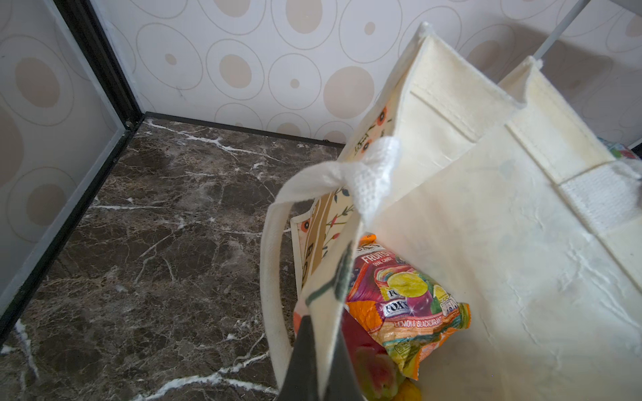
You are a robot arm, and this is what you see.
In camera coordinates, the point at column 519, row 354 has a depth of 20.2cm.
The estimated distance from the point at column 521, row 32 to the point at column 519, row 354 is 47.2cm.
The depth at the point at column 202, row 337 is 27.4cm.
The range from the camera to the point at column 61, row 377 is 23.1cm.
